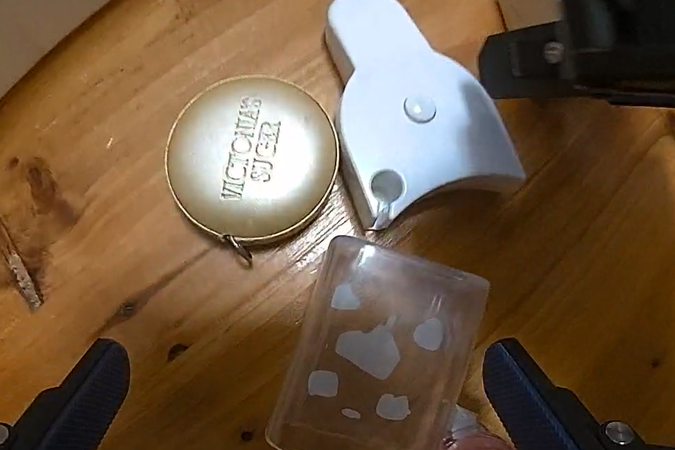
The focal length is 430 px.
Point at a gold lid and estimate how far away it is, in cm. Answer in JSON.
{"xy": [252, 153], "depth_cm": 11.7}
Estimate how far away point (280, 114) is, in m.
0.120
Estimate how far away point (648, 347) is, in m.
0.121
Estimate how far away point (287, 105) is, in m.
0.121
